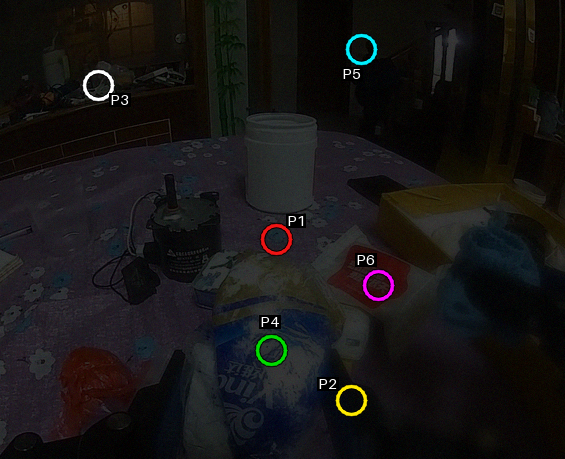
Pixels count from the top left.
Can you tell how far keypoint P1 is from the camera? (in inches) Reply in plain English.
In this image, the depth of keypoint P1 is roughly 12.4 inches.

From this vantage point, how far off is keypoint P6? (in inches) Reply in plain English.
Along the camera's viewing axis, keypoint P6 is 8.1 inches out.

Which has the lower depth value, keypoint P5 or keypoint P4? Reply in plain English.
Weighing keypoint P5 against keypoint P4 for camera distance, the nearer is keypoint P4.

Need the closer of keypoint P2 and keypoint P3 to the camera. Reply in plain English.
Keypoint P2 and keypoint P3 differ in depth, and the closer of them is keypoint P2.

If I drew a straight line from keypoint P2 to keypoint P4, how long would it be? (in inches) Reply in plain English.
The distance from keypoint P2 to keypoint P4 is 1.2 inches.

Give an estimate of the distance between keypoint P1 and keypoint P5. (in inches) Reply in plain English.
Going straight from keypoint P1 to keypoint P5 covers 205.9 inches.

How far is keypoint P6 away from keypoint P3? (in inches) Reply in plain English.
The real-world distance between keypoint P6 and keypoint P3 is approximately 47.2 inches.

